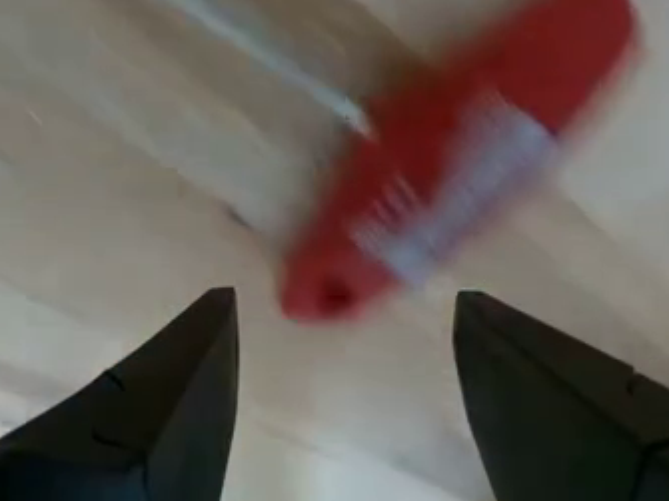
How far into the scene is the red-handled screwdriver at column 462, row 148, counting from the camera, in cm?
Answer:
~10.8 cm
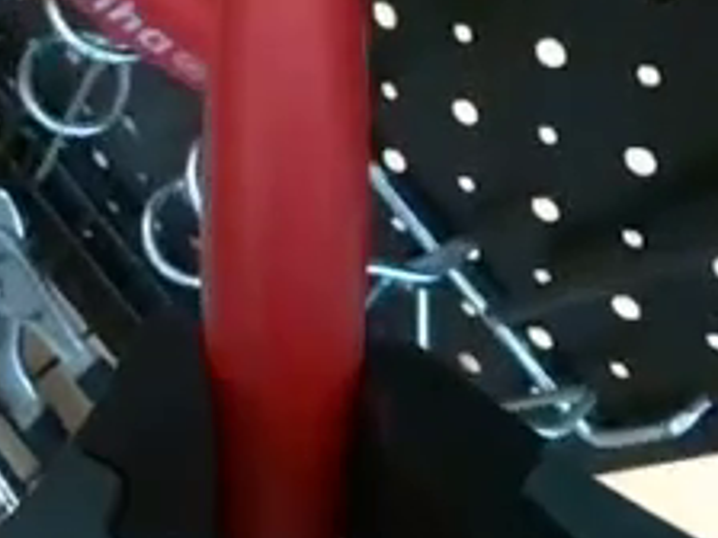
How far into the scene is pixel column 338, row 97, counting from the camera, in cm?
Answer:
~9.0 cm
